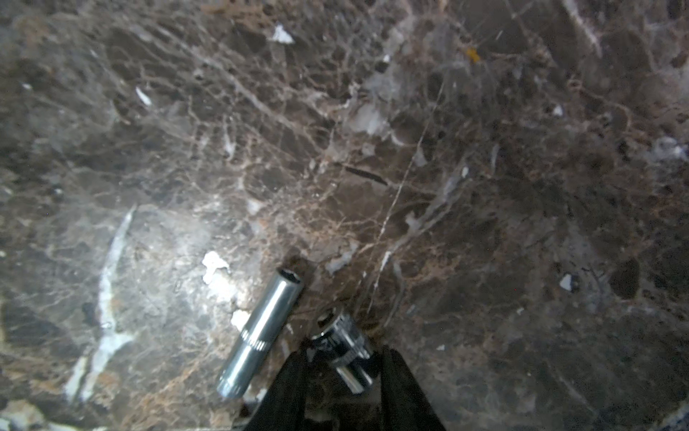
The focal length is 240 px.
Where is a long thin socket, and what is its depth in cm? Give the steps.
Position in the image: (261, 336)
Edges: (223, 397), (293, 272)
Apparent size = sqrt((293 - 223)^2 + (397 - 272)^2) = 143 px
Actual size ≈ 5.2 cm
Depth = focal length * actual size / apparent size = 240 * 5.2 / 143 = 8.7 cm
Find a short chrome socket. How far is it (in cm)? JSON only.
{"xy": [343, 336], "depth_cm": 9.0}
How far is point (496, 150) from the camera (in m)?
0.10
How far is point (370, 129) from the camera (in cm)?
9.2
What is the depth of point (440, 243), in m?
0.10
